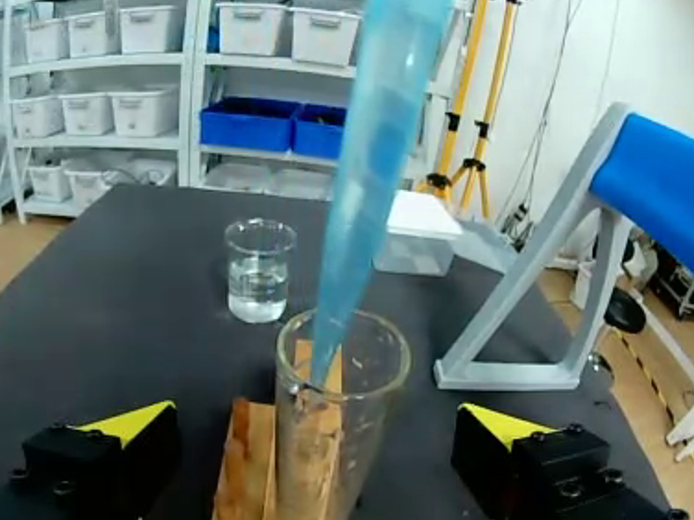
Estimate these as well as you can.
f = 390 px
Relative to the camera, the spot at pixel <61, 96> sits at a depth of 147 centimetres.
Of the spot at pixel <565, 288> and the spot at pixel <170, 189>, the more distant from the viewpoint is the spot at pixel <565, 288>.
The camera sees the spot at pixel <174, 509> at a depth of 19 centimetres.
The spot at pixel <4, 179> appears at a camera distance of 179 centimetres.
